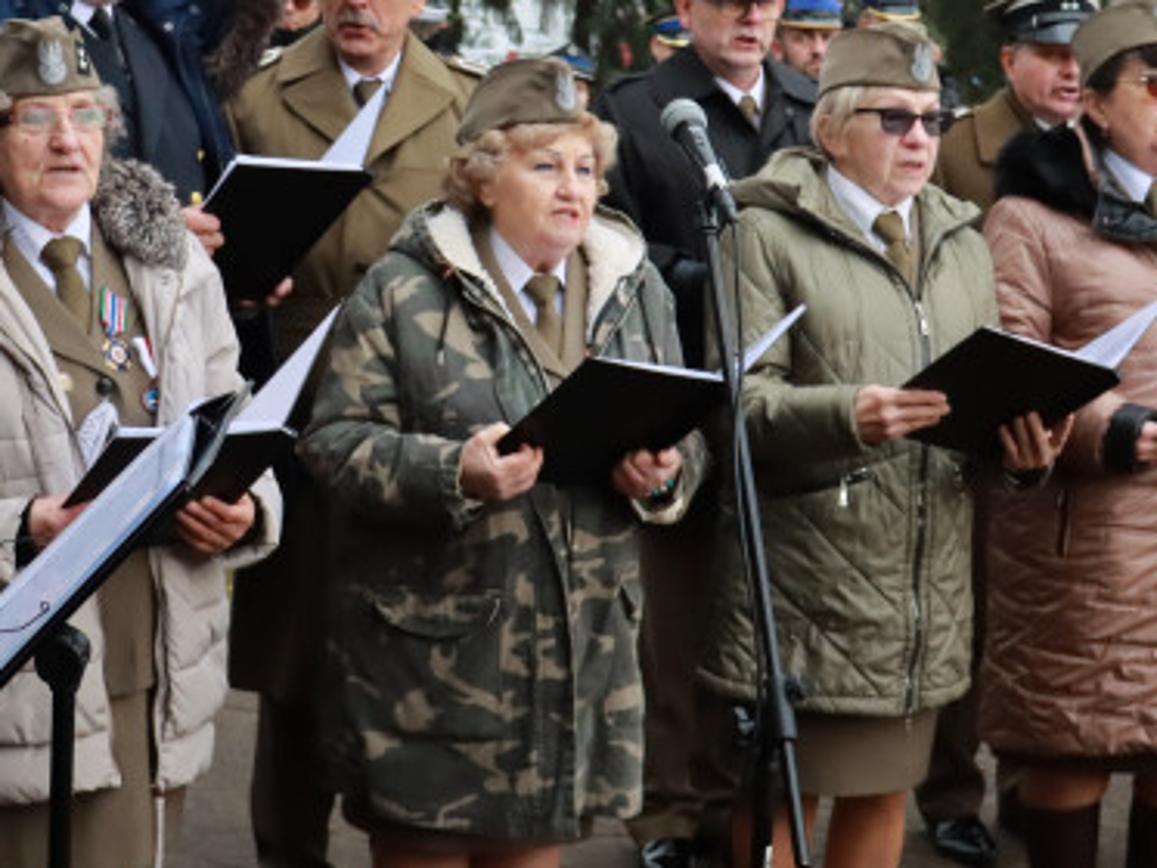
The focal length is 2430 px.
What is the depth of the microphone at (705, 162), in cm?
362.0
